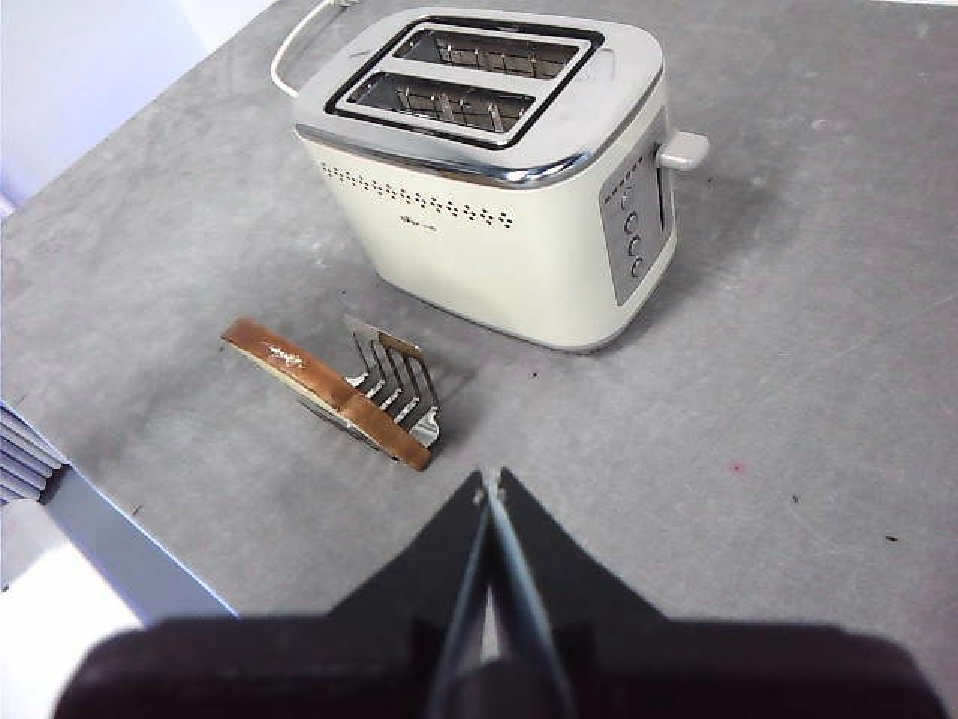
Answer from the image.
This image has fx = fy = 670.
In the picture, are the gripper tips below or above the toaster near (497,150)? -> below
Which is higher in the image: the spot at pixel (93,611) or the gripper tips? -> the gripper tips
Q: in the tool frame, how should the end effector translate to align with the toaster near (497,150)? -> 0.4cm to the right, then 4.3cm up
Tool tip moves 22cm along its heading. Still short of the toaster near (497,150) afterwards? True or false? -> true
